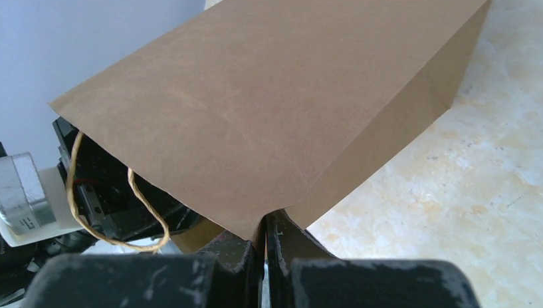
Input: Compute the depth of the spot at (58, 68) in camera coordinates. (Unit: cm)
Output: 54.2 centimetres
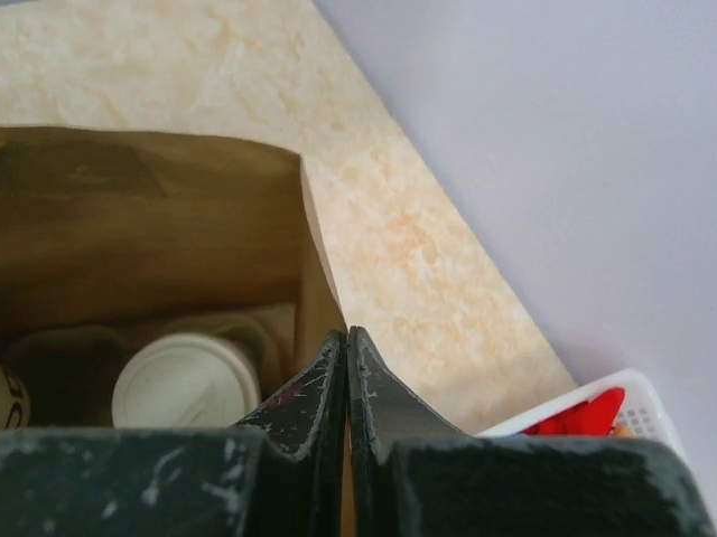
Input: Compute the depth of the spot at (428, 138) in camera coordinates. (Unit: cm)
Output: 65.4 centimetres
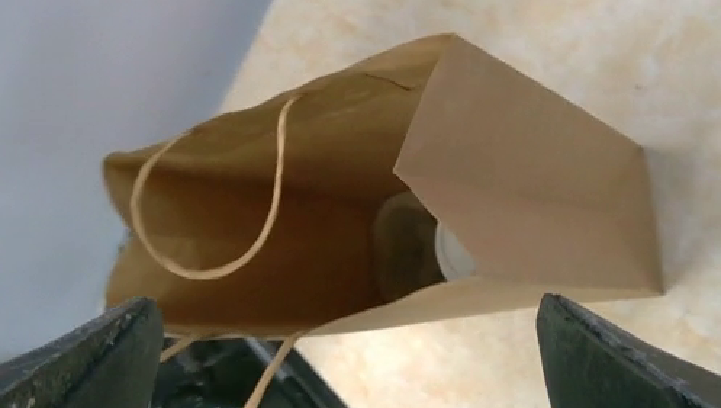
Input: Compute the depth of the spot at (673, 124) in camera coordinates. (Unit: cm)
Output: 48.4 centimetres
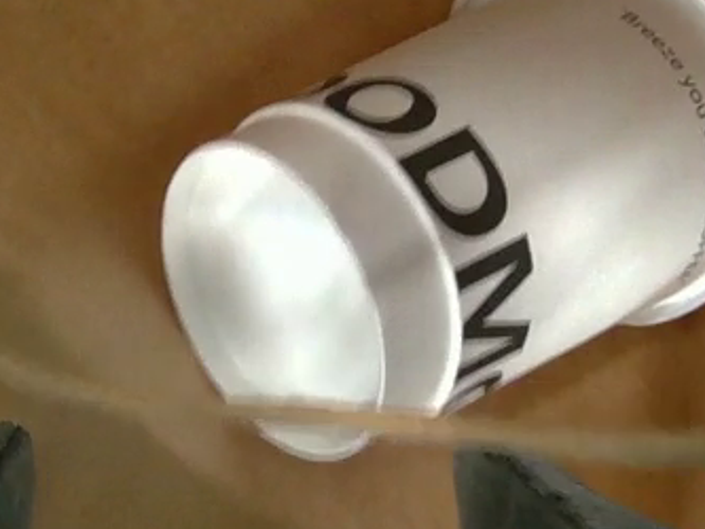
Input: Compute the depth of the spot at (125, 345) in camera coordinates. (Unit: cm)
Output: 17.0 centimetres
